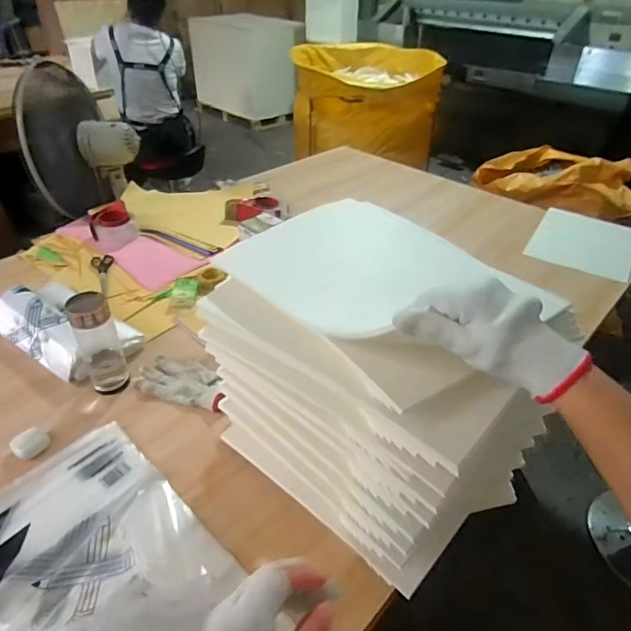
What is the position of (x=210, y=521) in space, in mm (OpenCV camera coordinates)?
(-150, 293, 661)

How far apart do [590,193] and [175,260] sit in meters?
1.64

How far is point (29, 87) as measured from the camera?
3.887 ft

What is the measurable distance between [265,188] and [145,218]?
0.44m

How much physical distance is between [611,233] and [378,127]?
122.9cm

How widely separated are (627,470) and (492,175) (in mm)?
1971

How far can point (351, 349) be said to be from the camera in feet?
1.52

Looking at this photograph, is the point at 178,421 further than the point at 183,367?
No

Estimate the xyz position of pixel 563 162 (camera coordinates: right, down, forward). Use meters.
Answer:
(1.249, -0.770, 2.334)

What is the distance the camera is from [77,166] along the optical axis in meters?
1.36

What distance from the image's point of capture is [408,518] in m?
0.48

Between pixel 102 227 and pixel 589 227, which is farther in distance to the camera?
pixel 589 227

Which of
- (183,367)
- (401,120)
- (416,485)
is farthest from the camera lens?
(401,120)

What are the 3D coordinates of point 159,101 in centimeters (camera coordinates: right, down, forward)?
(-74.4, -102.2, 221.3)

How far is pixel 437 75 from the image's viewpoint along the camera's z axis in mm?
2279

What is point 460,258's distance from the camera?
0.62 meters

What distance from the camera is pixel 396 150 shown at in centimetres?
235.9

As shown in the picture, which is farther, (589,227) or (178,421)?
(589,227)

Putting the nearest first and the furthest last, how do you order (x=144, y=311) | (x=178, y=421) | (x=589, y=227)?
(x=178, y=421), (x=144, y=311), (x=589, y=227)

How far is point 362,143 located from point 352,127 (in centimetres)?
10.0

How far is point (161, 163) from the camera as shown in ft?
7.93

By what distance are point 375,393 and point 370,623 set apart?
1.061 ft

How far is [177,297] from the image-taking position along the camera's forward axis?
1.05 meters
